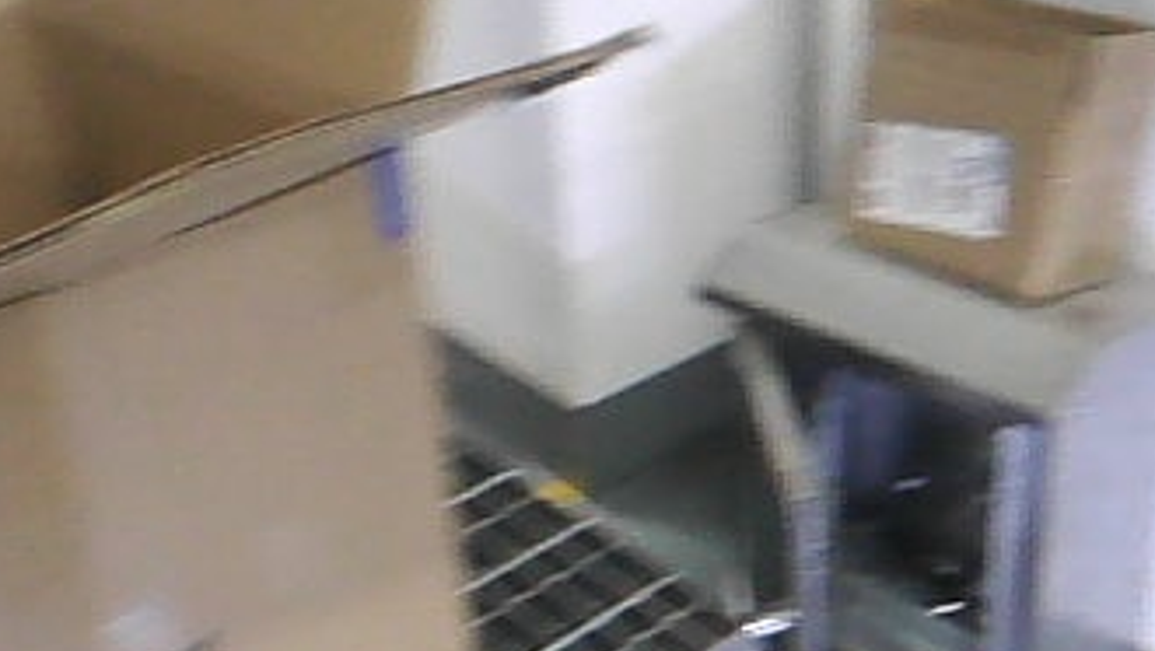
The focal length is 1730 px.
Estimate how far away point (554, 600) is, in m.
1.40
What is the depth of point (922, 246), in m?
1.44
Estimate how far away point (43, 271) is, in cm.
75.6
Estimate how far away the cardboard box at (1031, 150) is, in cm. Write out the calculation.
Actual size ≈ 22.6 cm
Opposite edges: (862, 118), (1137, 171)
Size in pixels = √((1137 - 862)² + (171 - 118)²) = 280 px
Depth = focal length × actual size / size in pixels = 1730 × 22.6 / 280 = 139.6 cm
